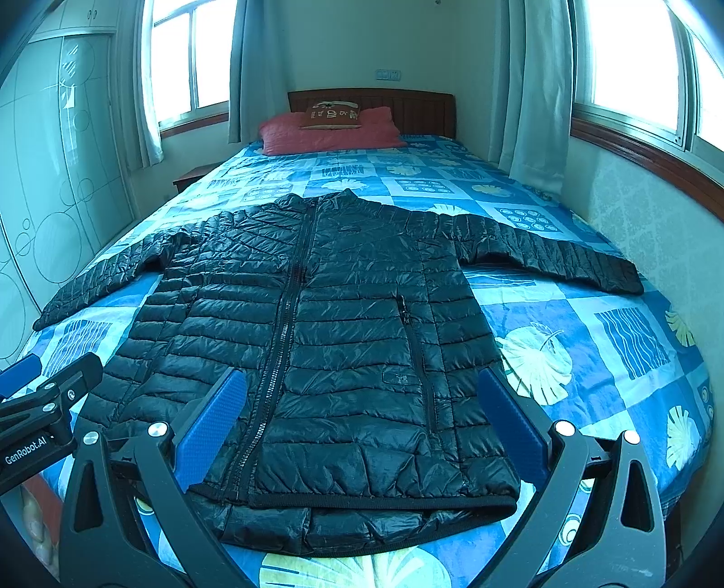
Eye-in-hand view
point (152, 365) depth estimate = 10.4 inches
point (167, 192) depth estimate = 72.1 inches
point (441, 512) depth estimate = 6.3 inches
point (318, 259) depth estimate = 18.1 inches
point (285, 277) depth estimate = 16.5 inches
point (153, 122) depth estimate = 54.6 inches
